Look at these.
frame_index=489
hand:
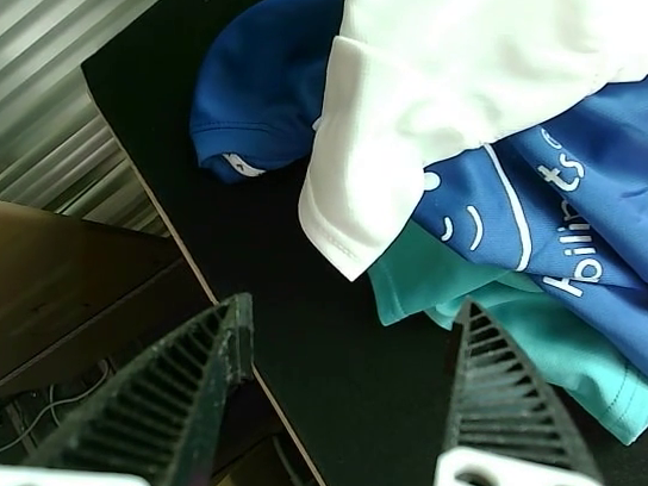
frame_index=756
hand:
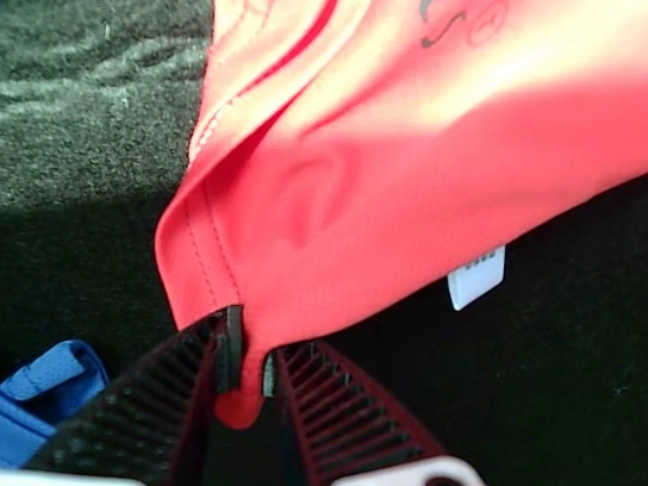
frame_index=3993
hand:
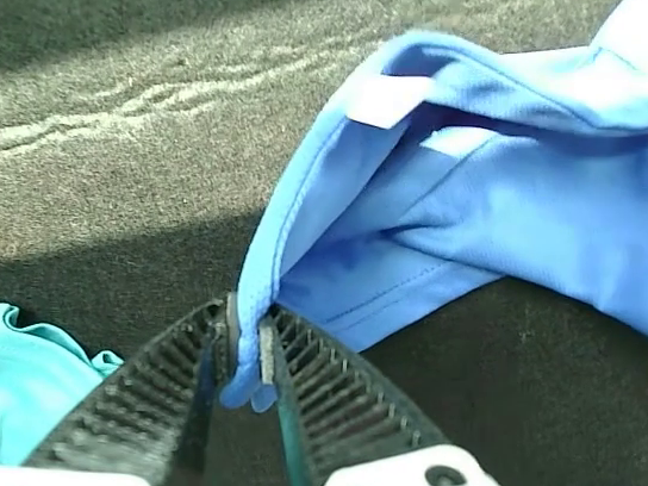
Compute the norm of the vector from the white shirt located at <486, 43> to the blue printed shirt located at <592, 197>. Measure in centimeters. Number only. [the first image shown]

8.8

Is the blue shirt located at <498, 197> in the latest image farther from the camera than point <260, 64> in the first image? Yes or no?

No.

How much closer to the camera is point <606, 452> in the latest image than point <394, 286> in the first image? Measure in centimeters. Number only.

5.6

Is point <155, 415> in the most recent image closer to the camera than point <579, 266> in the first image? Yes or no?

Yes.

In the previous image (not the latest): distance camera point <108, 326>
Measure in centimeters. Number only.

17.2

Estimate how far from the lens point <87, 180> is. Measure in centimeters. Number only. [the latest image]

21.4

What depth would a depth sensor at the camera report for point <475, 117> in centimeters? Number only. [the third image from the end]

24.8

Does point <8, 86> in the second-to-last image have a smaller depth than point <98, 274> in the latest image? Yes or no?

Yes.

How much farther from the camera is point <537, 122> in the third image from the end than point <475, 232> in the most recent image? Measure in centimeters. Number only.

4.0

